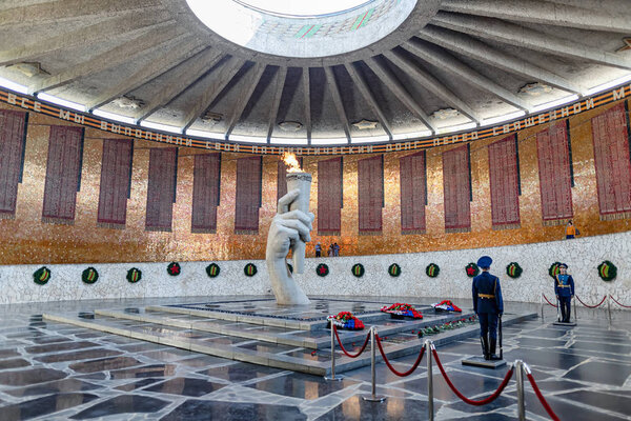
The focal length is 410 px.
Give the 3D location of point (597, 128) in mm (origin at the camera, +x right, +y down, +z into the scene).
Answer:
(9800, -2829, 14148)

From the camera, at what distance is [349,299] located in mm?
15078

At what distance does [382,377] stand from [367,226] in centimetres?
1510

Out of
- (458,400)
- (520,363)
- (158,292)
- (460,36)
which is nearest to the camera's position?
(520,363)

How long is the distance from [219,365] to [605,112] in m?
15.2

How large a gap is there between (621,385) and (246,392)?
3.86 meters

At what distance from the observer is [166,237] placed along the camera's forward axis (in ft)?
59.5

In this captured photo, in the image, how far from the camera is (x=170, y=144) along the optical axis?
1877 centimetres

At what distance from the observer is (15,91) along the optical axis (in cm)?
1447

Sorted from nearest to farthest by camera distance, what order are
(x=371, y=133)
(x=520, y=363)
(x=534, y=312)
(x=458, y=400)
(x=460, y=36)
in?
(x=520, y=363) → (x=458, y=400) → (x=534, y=312) → (x=460, y=36) → (x=371, y=133)

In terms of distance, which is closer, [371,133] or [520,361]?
[520,361]

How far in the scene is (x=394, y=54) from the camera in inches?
573

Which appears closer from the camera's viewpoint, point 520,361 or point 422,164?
point 520,361

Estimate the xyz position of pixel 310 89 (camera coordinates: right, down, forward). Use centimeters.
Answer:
(-21, -522, 1767)

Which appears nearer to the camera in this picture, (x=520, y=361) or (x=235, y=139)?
(x=520, y=361)

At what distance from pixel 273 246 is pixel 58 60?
416 inches

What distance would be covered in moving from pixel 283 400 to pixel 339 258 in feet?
49.5

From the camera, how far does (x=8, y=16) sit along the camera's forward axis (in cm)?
1091

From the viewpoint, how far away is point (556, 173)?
50.1 feet

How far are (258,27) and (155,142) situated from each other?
7.26 meters

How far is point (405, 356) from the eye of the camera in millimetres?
5840

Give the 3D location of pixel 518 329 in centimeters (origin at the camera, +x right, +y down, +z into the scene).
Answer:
(413, 242, 827)

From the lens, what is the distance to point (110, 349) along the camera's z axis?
611 centimetres
